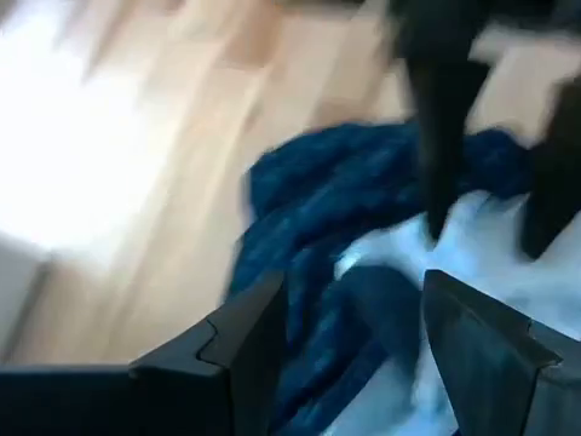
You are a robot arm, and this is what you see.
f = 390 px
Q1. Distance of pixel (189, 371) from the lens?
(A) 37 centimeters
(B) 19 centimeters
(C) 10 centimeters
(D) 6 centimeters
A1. D

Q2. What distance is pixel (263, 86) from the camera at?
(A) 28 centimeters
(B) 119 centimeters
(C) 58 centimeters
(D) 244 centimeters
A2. A

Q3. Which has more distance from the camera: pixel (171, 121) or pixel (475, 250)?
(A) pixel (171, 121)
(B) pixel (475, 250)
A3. A

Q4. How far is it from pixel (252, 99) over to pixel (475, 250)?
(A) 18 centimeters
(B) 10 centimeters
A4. A

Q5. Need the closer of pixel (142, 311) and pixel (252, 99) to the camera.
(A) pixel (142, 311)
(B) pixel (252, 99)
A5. A

